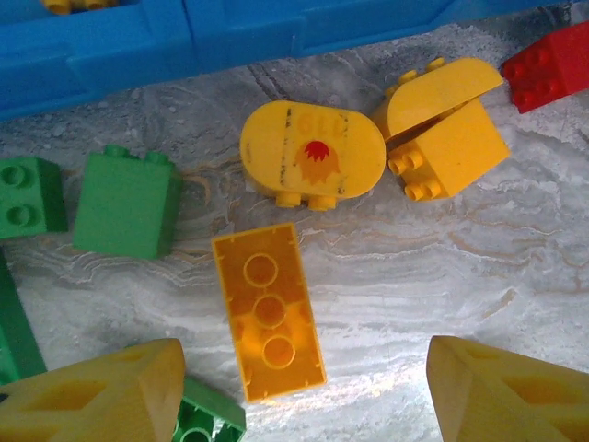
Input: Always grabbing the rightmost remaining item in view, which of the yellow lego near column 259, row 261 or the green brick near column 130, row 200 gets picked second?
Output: The green brick.
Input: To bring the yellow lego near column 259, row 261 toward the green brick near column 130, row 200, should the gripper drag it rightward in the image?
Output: No.
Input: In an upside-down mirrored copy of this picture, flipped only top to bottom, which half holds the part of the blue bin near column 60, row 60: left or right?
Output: Left.
